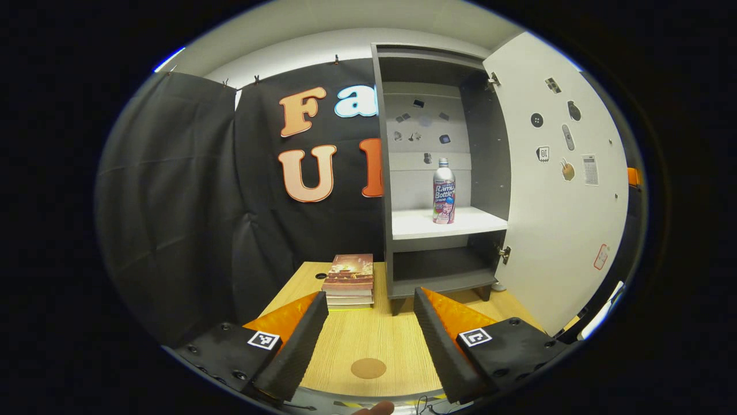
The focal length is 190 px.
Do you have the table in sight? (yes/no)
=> yes
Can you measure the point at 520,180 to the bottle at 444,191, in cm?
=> roughly 22 centimeters
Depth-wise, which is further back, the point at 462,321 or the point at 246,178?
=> the point at 246,178
